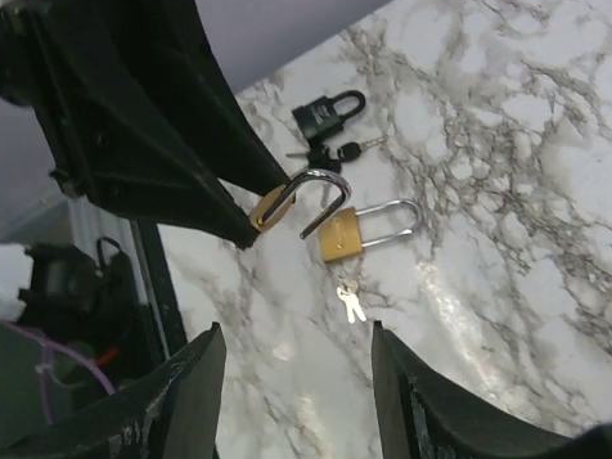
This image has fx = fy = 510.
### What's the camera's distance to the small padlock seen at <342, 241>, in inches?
I'd estimate 21.4 in.

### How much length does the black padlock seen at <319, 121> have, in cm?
I'd guess 9.1 cm.

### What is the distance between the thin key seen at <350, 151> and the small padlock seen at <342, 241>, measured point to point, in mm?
Around 124 mm.

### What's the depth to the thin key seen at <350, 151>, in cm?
The camera is 59.8 cm from the thin key seen at <350, 151>.

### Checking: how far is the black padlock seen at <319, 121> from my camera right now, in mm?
I'd estimate 607 mm.

